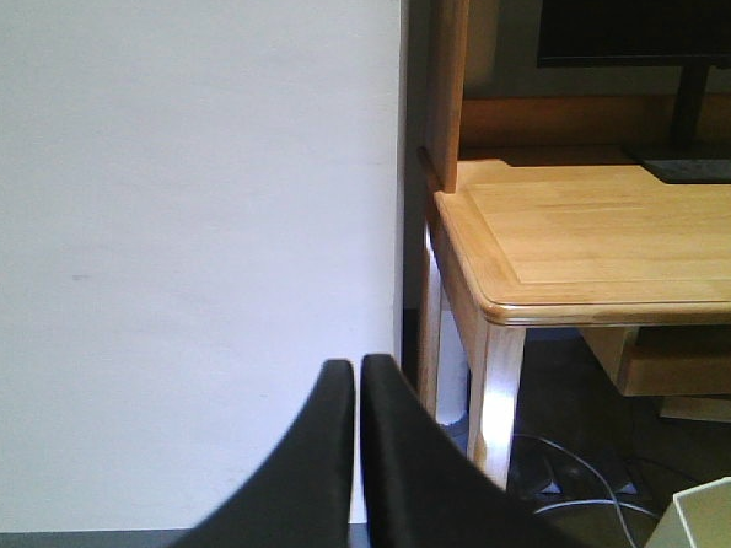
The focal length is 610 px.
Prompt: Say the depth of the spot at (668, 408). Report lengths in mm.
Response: Around 1516 millimeters

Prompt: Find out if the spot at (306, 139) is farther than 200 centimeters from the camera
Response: Nope

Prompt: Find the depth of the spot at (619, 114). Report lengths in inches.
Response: Around 36 inches

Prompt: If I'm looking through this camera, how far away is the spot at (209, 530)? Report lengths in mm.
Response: Around 66 millimeters

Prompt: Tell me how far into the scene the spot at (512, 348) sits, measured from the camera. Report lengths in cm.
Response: Around 61 centimeters

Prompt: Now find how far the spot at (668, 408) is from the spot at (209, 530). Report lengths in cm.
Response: Around 166 centimeters

